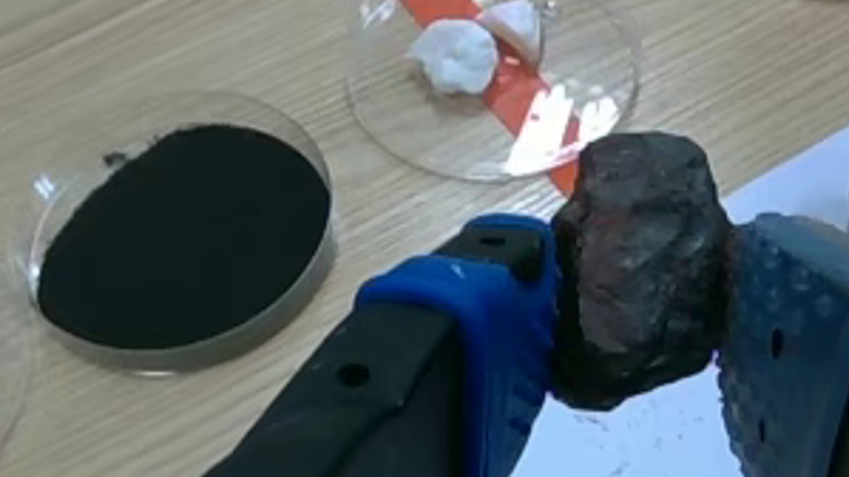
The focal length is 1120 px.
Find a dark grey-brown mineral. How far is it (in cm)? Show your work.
Pixel: (640, 228)
Opposite edges: (641, 134), (641, 390)
Size in the image = 390 − 134 = 256 px
Real size ≈ 3.3 cm
Distance = focal length × real size ÷ size in the image = 1120 × 3.3 ÷ 256 = 14.4 cm
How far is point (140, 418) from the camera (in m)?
0.273
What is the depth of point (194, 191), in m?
0.308
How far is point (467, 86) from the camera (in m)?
0.324
